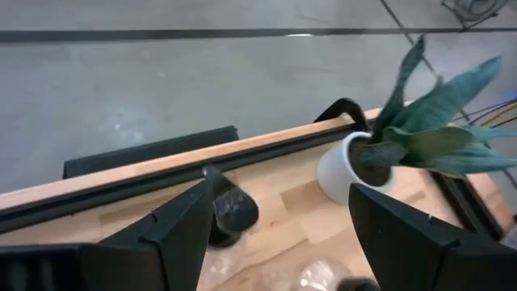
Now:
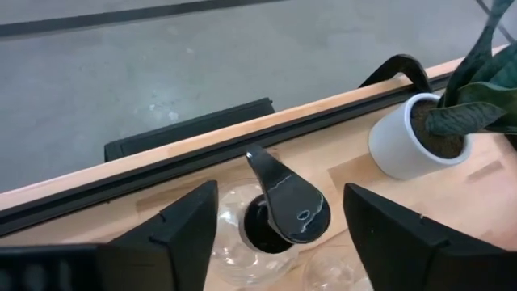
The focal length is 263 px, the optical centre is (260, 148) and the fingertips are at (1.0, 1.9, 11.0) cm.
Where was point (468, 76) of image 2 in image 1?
[388, 121]
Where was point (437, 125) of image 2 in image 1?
[367, 158]
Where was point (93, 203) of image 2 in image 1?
[57, 215]
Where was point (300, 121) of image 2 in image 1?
[259, 149]
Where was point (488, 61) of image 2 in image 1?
[401, 111]
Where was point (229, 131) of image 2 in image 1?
[195, 154]
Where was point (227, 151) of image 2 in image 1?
[191, 172]
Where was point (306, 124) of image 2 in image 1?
[264, 151]
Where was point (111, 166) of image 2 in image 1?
[78, 181]
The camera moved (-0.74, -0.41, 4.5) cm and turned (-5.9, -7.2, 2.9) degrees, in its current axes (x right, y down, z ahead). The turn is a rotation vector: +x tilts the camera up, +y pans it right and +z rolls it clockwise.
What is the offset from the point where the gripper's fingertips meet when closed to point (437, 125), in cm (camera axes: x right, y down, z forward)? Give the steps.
Match in image 1: (367, 158)
Lens distortion: small
Corrected for the turn = (367, 158) rotated by (5.9, 7.2, -2.9) degrees = (408, 124)
Shift in x = 408 - 437 = -29 px
Pixels from centre = 408 - 260 = 148 px
Depth = (focal length * move right - pixels from centre * move ahead) / shift = (263 * (-0.74) - 148 * 4.5) / (-29) = (-194.62 - 666) / (-29) = -860.62 / (-29) = 29.7 cm
Right of the camera ~ 20.2 cm
Down from the camera ~ -2.6 cm
From the fingertips = (right, down, depth) - fingertips = (20.2, -2.6, 29.7) - (1.0, 1.9, 11.0) = (19.2, -4.5, 18.7) cm
Would closing now pinch that exact spot? no
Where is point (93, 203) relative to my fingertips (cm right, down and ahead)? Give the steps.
Match in image 1: (57, 215)
Lens distortion: small
Corrected for the turn = (57, 215) rotated by (5.9, 7.2, -2.9) degrees = (111, 191)
Shift in x = 111 - 93 = 18 px
Pixels from centre = 111 - 260 = -149 px
Depth = (focal length * move right - pixels from centre * move ahead) / shift = (263 * (-0.74) - (-149) * 4.5) / 18 = (-194.62 - (-670.5)) / 18 = 475.88 / 18 = 26.4 cm
Right of the camera ~ -17.0 cm
Down from the camera ~ 5.6 cm
From the fingertips = (right, down, depth) - fingertips = (-17.0, 5.6, 26.4) - (1.0, 1.9, 11.0) = (-18.0, 3.7, 15.4) cm
Would closing now pinch that exact spot? no
